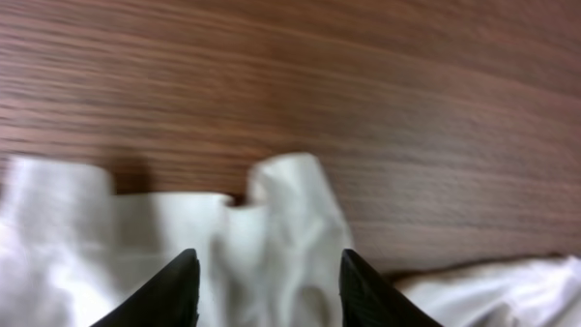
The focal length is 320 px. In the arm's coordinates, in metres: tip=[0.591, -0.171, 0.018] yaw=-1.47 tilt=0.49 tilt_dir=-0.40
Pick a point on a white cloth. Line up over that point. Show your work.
White cloth: pixel (69, 244)
Where the gripper would land: (258, 247)
Offset right in the picture: about -0.060 m
Offset up in the picture: about 0.005 m
Picture right, in the arm's axes = (cos(yaw), sin(yaw)) = (cos(-1.47), sin(-1.47)) = (0.101, -0.995)
Picture up, in the arm's axes = (-sin(yaw), cos(yaw)) = (0.995, 0.101)
Move = offset right * picture right + offset up * picture up = -0.060 * (0.101, -0.995) + 0.005 * (0.995, 0.101) = (-0.001, 0.060) m
New position = tip + move = (0.591, -0.171) + (-0.001, 0.060) = (0.590, -0.111) m
Length of the move = sqrt((-0.001)^2 + 0.060^2) = 0.060 m
Lined up before the move (within 0.02 m)? 0.060 >= 0.02, so no
